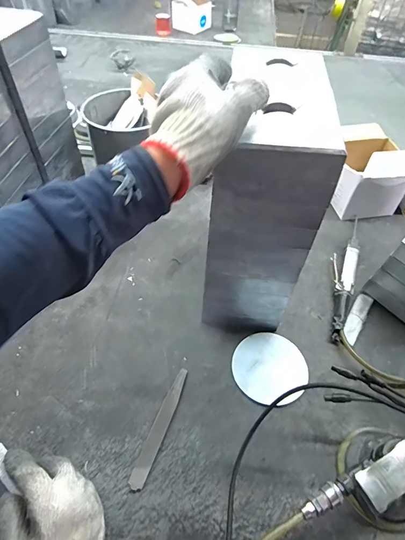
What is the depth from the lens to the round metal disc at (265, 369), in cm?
54.4
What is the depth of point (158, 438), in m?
0.477
